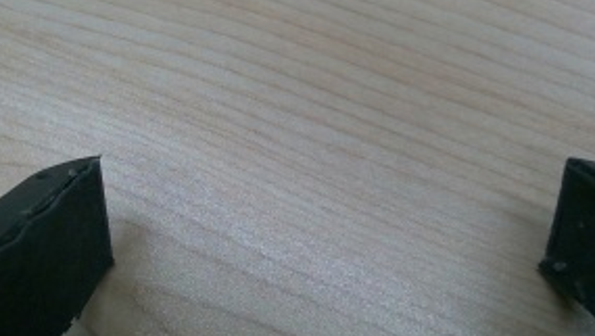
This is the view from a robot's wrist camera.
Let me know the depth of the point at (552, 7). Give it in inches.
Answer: 5.2
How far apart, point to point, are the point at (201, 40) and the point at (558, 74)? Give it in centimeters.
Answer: 9.8
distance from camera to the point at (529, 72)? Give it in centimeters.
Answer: 12.3
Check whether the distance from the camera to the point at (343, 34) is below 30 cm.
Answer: yes
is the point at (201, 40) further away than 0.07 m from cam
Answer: yes
